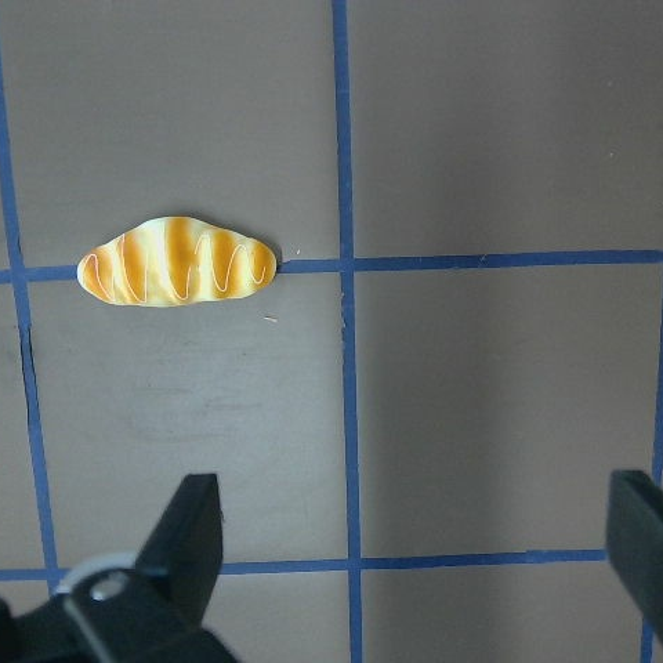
Query: how long the toy bread roll @ 176,264 in real life
Give it in metres.
Result: Physically, the toy bread roll @ 176,264 is about 0.136 meters in length.
Query: Does the toy bread roll @ 176,264 fit in 0.08 meters of space side to side? (yes/no)
Result: Yes
Query: How far away does the toy bread roll @ 176,264 sit from the point where this was shot? Give it in metres.
Result: The depth of the toy bread roll @ 176,264 is 0.443 meters.
